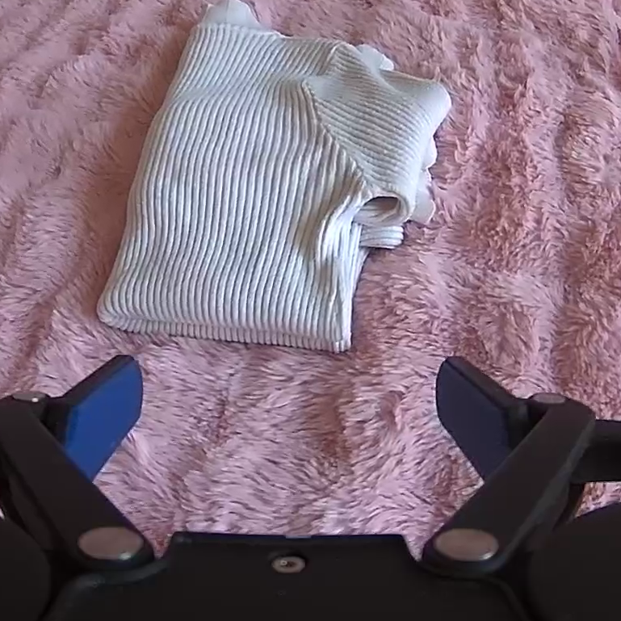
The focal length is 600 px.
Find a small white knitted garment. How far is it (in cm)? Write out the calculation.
Pixel: (287, 157)
Edges: (143, 151), (399, 243)
Apparent size = √((399 - 143)² + (243 - 151)²) = 272 px
True size ≈ 18.5 cm
Distance = focal length × true size / apparent size = 600 × 18.5 / 272 = 40.8 cm
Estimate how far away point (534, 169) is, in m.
0.415
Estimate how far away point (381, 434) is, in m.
0.306
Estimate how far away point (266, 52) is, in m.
0.498
